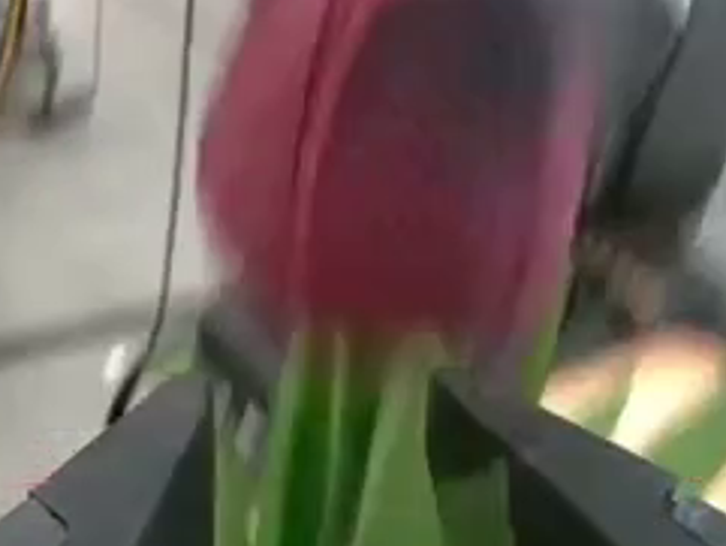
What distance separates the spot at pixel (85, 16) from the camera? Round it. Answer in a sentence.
I'd say 3.5 metres.
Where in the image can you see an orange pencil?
This photo doesn't show any orange pencil.
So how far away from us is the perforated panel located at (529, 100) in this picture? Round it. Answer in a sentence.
I don't see the perforated panel anywhere in the frame.
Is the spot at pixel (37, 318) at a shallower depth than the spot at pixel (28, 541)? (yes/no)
no
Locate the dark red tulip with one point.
(387, 128)
